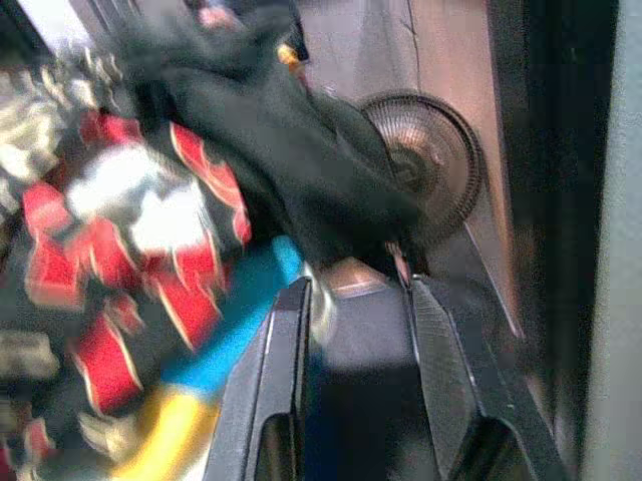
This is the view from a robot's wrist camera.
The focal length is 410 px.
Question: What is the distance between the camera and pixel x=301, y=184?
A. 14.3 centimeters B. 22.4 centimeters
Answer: B

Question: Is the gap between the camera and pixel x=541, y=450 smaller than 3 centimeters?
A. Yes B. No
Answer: B

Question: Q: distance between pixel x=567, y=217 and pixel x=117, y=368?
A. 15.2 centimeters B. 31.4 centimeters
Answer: B

